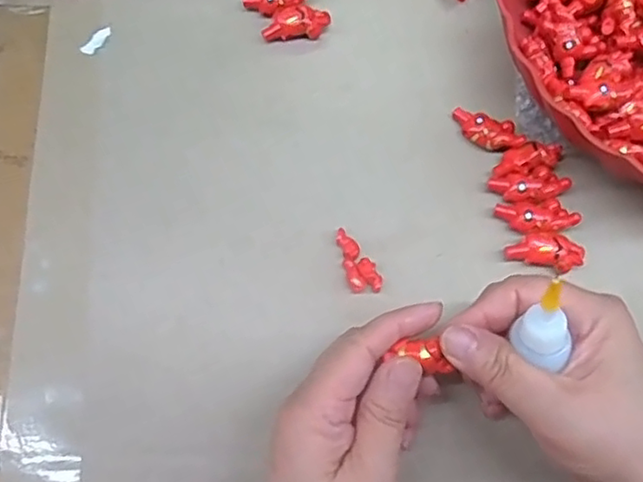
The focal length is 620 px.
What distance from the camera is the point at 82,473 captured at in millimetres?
291

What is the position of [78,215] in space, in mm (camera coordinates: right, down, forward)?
(-130, -14, 337)

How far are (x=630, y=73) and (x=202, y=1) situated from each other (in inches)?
9.97

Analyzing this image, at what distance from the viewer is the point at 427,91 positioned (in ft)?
1.207

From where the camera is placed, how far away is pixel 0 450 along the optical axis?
297 millimetres

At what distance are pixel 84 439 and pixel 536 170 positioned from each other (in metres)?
0.269

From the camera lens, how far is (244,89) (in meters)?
0.367

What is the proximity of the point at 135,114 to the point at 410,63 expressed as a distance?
0.165m

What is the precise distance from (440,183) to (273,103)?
0.107m

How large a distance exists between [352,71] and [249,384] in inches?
7.53

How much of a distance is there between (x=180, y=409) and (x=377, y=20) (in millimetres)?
255

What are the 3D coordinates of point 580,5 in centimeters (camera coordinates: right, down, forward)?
(15.0, -13.6, 35.5)

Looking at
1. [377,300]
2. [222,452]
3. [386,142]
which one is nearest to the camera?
[222,452]

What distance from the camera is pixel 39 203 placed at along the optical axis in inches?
13.39

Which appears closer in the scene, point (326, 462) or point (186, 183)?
point (326, 462)

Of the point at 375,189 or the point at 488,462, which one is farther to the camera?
the point at 375,189

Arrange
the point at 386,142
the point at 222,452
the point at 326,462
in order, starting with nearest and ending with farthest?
1. the point at 326,462
2. the point at 222,452
3. the point at 386,142

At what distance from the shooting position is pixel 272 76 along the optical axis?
370 millimetres

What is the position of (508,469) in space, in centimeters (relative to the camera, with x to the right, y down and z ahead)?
(8.9, 10.9, 29.3)

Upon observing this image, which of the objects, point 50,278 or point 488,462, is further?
point 50,278

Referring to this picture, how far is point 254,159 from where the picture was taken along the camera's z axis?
13.83 inches

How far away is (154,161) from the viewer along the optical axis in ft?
1.145

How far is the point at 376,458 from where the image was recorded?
242 mm
